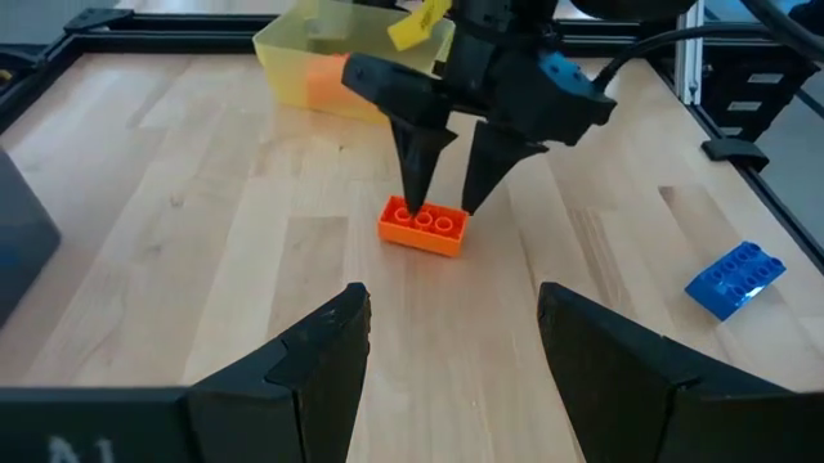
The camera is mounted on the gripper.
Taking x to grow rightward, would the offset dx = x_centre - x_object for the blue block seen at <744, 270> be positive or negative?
negative
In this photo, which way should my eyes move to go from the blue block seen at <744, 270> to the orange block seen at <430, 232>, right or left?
left
